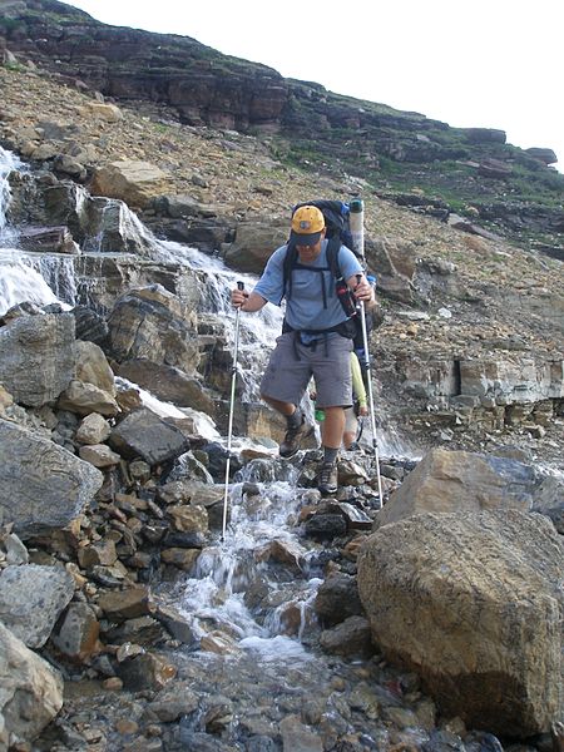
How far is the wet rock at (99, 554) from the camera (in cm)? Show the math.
Opposite edges: (77, 558), (116, 551)
Actual size ≈ 25.2 cm
Apparent size = √((116 - 77)² + (558 - 551)²) = 40 px
Focal length ≈ 720 px
Distance from the camera = focal length × actual size / apparent size = 720 × 25.2 / 40 = 453.6 cm
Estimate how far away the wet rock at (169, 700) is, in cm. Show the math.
Opposite edges: (150, 717), (194, 692)
Actual size ≈ 25.1 cm
Apparent size = √((194 - 150)² + (717 - 692)²) = 51 px
Distance from the camera = focal length × actual size / apparent size = 720 × 25.1 / 51 = 354.4 cm
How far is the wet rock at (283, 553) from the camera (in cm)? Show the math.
Opposite edges: (256, 547), (306, 563)
Actual size ≈ 37.9 cm
Apparent size = √((306 - 256)² + (563 - 547)²) = 52 px
Distance from the camera = focal length × actual size / apparent size = 720 × 37.9 / 52 = 524.8 cm
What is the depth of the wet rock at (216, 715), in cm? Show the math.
Opposite edges: (218, 697), (218, 734)
Actual size ≈ 18.3 cm
Apparent size = 734 - 697 = 37 px
Distance from the camera = focal length × actual size / apparent size = 720 × 18.3 / 37 = 356.1 cm
